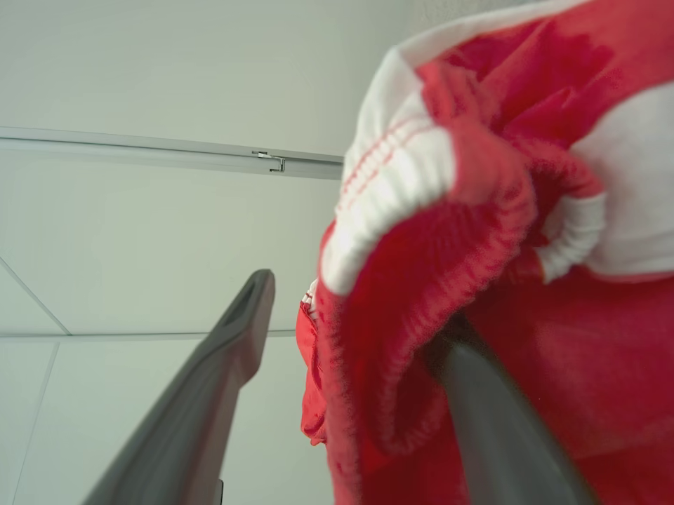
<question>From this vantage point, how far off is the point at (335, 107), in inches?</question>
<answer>28.3 inches</answer>
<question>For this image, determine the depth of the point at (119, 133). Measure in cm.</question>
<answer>67.5 centimetres</answer>
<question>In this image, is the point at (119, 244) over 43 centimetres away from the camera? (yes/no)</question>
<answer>yes</answer>
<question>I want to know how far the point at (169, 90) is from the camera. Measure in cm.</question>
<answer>63.2 centimetres</answer>
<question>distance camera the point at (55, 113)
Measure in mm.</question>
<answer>618 millimetres</answer>
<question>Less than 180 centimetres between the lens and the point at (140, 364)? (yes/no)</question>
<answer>yes</answer>
